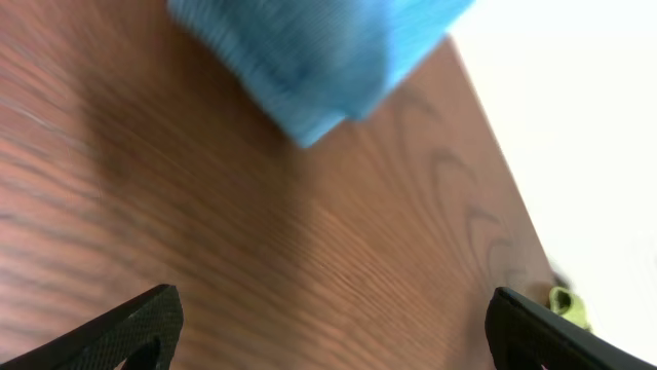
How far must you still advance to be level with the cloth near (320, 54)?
11.0 cm.
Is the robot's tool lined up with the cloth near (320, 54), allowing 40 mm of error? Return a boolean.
false
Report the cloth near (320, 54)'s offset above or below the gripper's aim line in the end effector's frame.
Up 5.7 cm.
